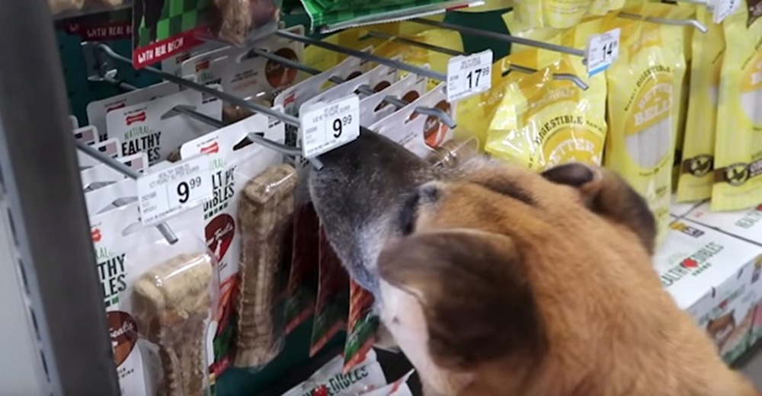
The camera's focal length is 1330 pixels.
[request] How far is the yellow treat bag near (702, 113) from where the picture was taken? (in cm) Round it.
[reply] Approx. 172 cm.
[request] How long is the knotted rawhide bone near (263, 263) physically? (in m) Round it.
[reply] Approx. 0.16 m.
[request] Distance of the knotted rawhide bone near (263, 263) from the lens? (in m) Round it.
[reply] Approx. 1.09 m.
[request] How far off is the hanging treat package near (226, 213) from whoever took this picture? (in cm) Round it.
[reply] Approx. 106 cm.
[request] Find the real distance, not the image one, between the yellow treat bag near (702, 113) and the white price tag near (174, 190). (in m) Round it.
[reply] Approx. 0.95 m.
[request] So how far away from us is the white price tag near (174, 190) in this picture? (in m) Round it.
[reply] Approx. 0.96 m.
